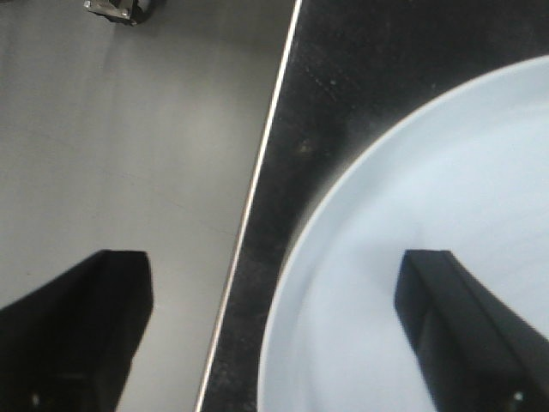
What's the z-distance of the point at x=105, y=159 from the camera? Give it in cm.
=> 96.2
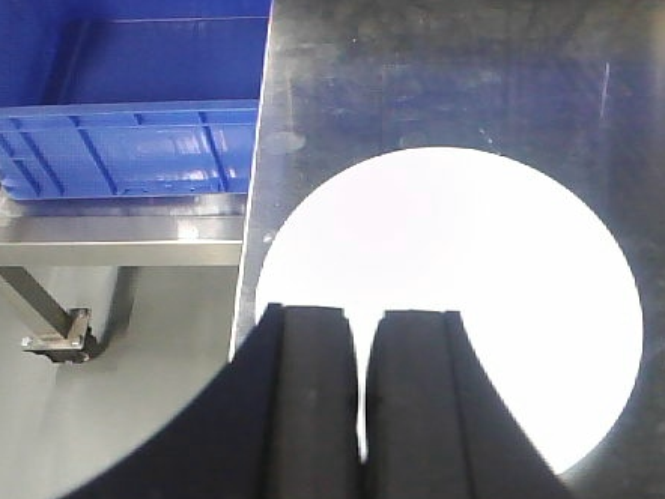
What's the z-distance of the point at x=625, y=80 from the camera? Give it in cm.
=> 44.0
